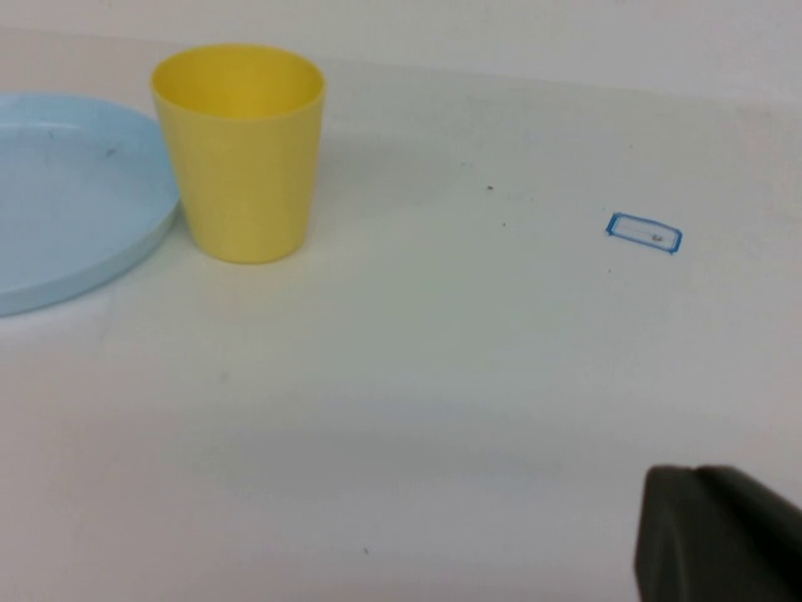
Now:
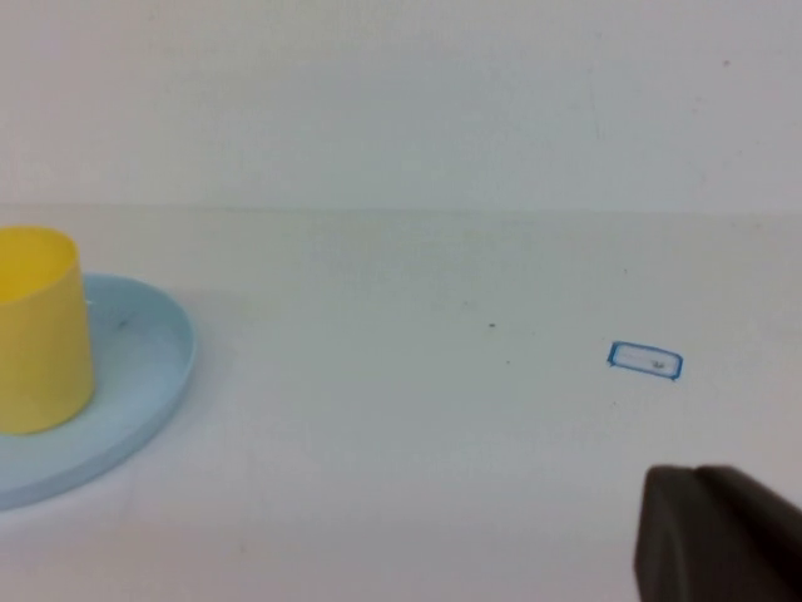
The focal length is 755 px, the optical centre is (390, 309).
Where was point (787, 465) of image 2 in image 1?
[776, 340]
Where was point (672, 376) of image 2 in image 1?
[670, 250]
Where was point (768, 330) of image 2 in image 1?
[770, 214]
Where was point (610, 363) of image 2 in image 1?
[609, 232]
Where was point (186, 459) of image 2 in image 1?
[168, 288]
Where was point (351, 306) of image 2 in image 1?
[346, 158]
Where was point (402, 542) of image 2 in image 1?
[386, 380]
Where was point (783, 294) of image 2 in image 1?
[789, 182]
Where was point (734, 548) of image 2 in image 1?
on the gripper
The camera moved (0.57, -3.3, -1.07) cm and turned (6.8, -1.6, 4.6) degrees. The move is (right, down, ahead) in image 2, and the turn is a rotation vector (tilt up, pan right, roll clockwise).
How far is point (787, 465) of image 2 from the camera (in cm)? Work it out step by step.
Same point in image 1: (776, 340)
Lens distortion: small
Without the rotation = (776, 340) rotated by (-6.8, 1.6, -4.6) degrees = (812, 399)
Shift in y = 399 - 465 = -66 px
Pixels from centre = 399 - 309 = 90 px
Depth = (focal length * move down - pixels from centre * move ahead) / shift = (755 * (-3.3) - 90 * (-1.07)) / (-66) = (-2491.5 - (-96.3)) / (-66) = -2395.2 / (-66) = 36.3 cm
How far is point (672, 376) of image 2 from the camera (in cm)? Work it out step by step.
Same point in image 1: (670, 250)
Lens distortion: small
Without the rotation = (670, 250) rotated by (-6.8, 1.6, -4.6) degrees = (691, 316)
Shift in y = 316 - 376 = -60 px
Pixels from centre = 316 - 309 = 7 px
Depth = (focal length * move down - pixels from centre * move ahead) / shift = (755 * (-3.3) - 7 * (-1.07)) / (-60) = (-2491.5 - (-7.49)) / (-60) = -2484.01 / (-60) = 41.4 cm
